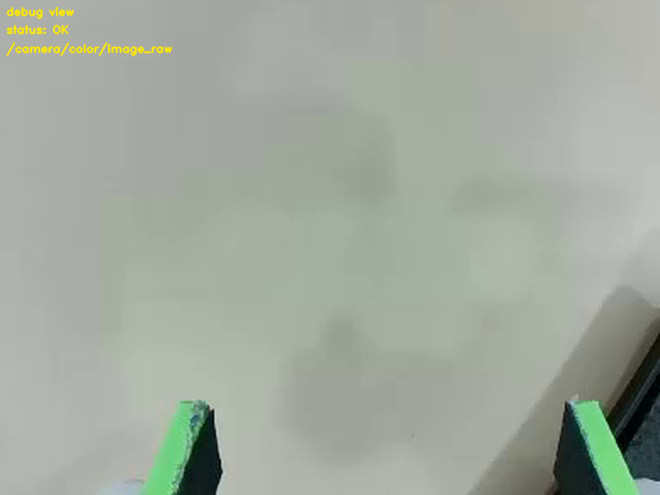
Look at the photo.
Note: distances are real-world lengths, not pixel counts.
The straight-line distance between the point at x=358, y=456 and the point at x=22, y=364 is 15 centimetres.
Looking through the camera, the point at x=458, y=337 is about 26 centimetres away.
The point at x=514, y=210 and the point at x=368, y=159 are 7 centimetres apart.
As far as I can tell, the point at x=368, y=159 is 27 centimetres from the camera.
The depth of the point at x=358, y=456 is 25 centimetres.
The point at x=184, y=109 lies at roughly 26 centimetres from the camera.
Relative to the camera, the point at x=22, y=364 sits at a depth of 24 centimetres.
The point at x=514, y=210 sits 27 centimetres from the camera.
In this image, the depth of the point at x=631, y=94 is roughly 28 centimetres.
